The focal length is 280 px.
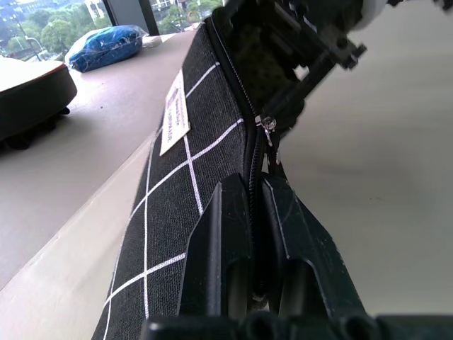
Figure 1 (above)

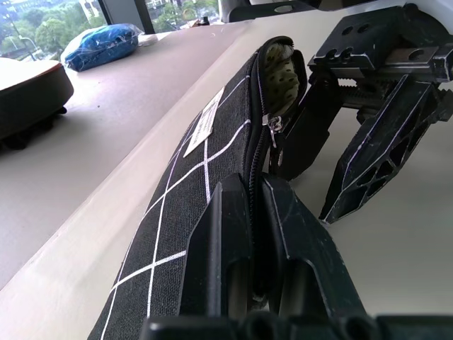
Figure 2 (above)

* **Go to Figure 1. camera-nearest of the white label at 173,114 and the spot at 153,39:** the white label at 173,114
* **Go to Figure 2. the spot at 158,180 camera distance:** 0.237 m
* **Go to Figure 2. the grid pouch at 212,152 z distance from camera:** 0.125 m
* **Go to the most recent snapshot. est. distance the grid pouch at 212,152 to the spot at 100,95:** 0.385 m
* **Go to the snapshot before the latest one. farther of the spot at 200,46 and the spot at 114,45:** the spot at 114,45
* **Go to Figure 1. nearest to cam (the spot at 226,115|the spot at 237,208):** the spot at 237,208
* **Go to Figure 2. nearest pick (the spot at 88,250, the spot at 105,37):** the spot at 88,250
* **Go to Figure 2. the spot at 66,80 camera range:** 0.363 m
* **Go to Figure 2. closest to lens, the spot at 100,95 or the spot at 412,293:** the spot at 412,293
